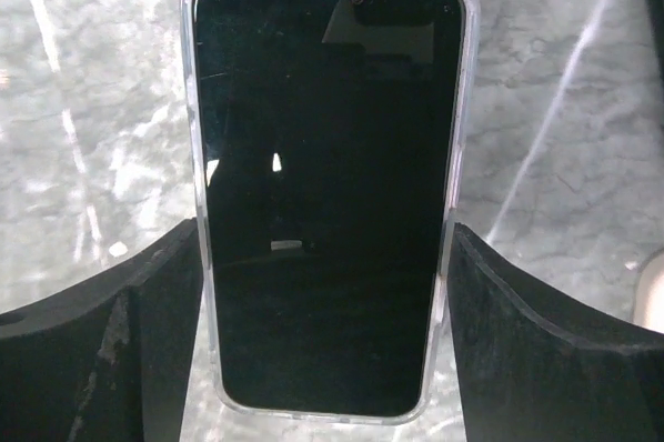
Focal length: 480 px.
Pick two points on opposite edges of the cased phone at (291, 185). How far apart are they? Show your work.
Real size ≈ 7.4 cm
Opposite edges: (195, 182), (456, 192)
Size in pixels = √((456 - 195)² + (192 - 182)²) = 261 px
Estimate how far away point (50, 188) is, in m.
0.20
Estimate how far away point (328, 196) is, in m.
0.14
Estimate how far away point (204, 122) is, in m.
0.13
